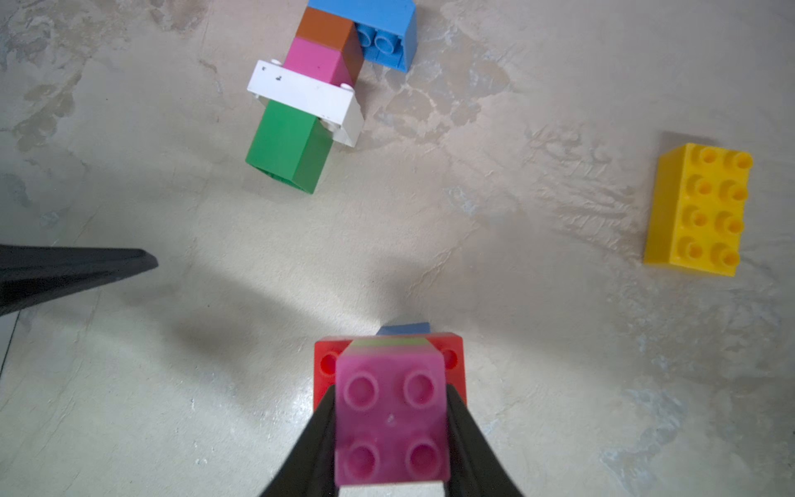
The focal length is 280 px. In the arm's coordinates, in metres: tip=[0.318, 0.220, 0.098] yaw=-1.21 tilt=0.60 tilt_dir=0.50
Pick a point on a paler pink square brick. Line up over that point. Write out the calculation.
Paler pink square brick: pixel (390, 402)
Going straight down, the gripper lands at: (394, 405)
Gap right in the picture: about 0.001 m
Gap up in the picture: about 0.007 m
Picture right, in the arm's axes = (cos(yaw), sin(yaw)) = (cos(-1.21), sin(-1.21)) = (0.353, -0.936)
Picture up, in the arm's axes = (-sin(yaw), cos(yaw)) = (0.936, 0.353)
Move = gap right * picture right + gap up * picture up = 0.001 * (0.353, -0.936) + 0.007 * (0.936, 0.353) = (0.007, 0.002) m
New position = tip + move = (0.318, 0.220) + (0.007, 0.002) = (0.325, 0.222) m
Length of the move = sqrt(0.007^2 + 0.002^2) = 0.007 m
Lined up before moving (within 0.02 m)? 0.007 < 0.02, so yes
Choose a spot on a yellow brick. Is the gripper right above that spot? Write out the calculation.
Yellow brick: pixel (697, 226)
Going straight down, the gripper lands at: (394, 405)
Gap right in the picture: about 0.155 m
Gap up in the picture: about 0.068 m
Picture right, in the arm's axes = (cos(yaw), sin(yaw)) = (cos(-1.21), sin(-1.21)) = (0.353, -0.936)
Picture up, in the arm's axes = (-sin(yaw), cos(yaw)) = (0.936, 0.353)
Move = gap right * picture right + gap up * picture up = 0.155 * (0.353, -0.936) + 0.068 * (0.936, 0.353) = (0.118, -0.121) m
New position = tip + move = (0.318, 0.220) + (0.118, -0.121) = (0.436, 0.099) m
Length of the move = sqrt(0.118^2 + (-0.121)^2) = 0.169 m
Lined up (within 0.02 m)? 0.169 >= 0.02, so no
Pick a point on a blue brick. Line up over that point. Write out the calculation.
Blue brick: pixel (401, 25)
Going straight down, the gripper lands at: (394, 405)
Gap right in the picture: about -0.001 m
Gap up in the picture: about 0.179 m
Picture right, in the arm's axes = (cos(yaw), sin(yaw)) = (cos(-1.21), sin(-1.21)) = (0.353, -0.936)
Picture up, in the arm's axes = (-sin(yaw), cos(yaw)) = (0.936, 0.353)
Move = gap right * picture right + gap up * picture up = -0.001 * (0.353, -0.936) + 0.179 * (0.936, 0.353) = (0.167, 0.064) m
New position = tip + move = (0.318, 0.220) + (0.167, 0.064) = (0.485, 0.284) m
Length of the move = sqrt(0.167^2 + 0.064^2) = 0.179 m
Lined up before moving (within 0.02 m)? 0.179 >= 0.02, so no
